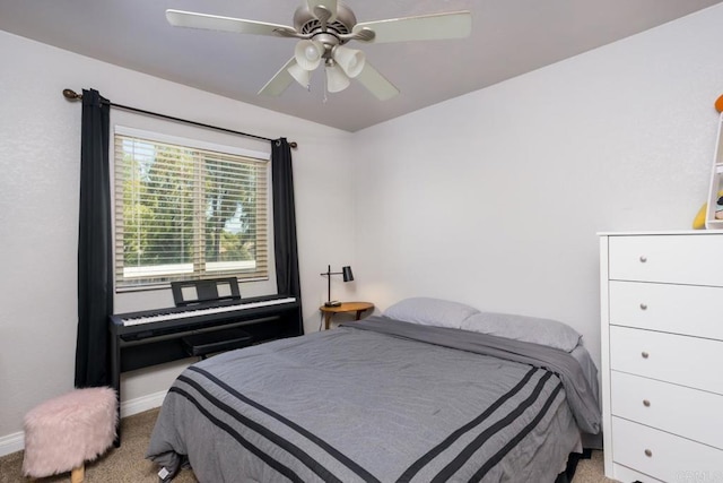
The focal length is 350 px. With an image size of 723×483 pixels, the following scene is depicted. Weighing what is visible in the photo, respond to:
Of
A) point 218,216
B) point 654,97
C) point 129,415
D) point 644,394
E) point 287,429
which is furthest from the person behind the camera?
point 218,216

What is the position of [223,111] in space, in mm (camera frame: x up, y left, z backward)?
(1159, 1235, -3115)

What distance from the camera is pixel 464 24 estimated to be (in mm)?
1262

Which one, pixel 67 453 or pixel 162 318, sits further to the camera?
pixel 162 318

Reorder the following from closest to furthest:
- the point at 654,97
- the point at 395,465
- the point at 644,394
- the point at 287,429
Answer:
the point at 395,465 → the point at 287,429 → the point at 644,394 → the point at 654,97

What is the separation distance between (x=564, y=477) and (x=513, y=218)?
1714 millimetres

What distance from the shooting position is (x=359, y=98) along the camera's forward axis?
10.3ft

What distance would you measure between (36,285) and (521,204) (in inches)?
136

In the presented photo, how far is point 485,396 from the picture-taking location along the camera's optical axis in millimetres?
1546

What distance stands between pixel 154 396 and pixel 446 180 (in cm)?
303

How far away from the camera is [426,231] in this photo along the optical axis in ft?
11.1

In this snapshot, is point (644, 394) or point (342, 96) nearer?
point (644, 394)

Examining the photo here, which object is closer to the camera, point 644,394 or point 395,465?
point 395,465

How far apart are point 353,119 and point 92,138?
2.25 meters

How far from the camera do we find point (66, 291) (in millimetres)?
2371

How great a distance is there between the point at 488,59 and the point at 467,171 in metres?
0.91

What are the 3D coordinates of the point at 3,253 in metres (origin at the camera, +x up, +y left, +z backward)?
(-0.08, 2.21, -2.16)

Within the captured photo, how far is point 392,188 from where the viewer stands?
3688 millimetres

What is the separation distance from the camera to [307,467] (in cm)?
112

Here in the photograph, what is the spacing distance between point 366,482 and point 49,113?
2.91 m

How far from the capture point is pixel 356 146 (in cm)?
409

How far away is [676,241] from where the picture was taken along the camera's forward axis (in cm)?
173

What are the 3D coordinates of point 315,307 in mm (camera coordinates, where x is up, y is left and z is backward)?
(-708, 494, -3771)
